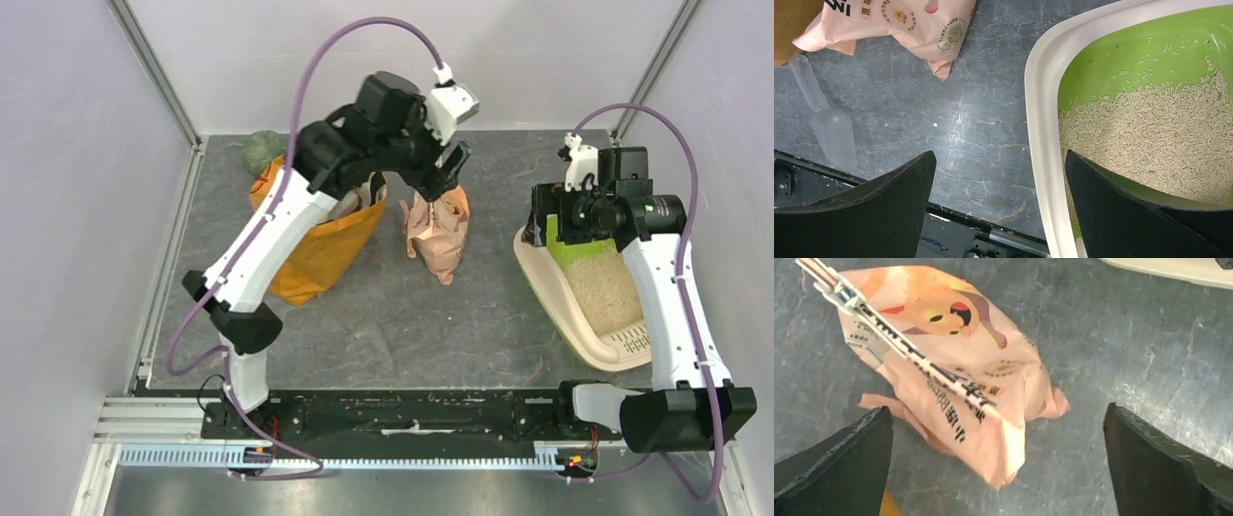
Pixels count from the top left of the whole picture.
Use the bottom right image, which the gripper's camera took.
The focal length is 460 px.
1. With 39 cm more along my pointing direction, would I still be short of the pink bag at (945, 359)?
no
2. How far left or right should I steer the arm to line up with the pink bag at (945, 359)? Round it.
Something like 2 in left.
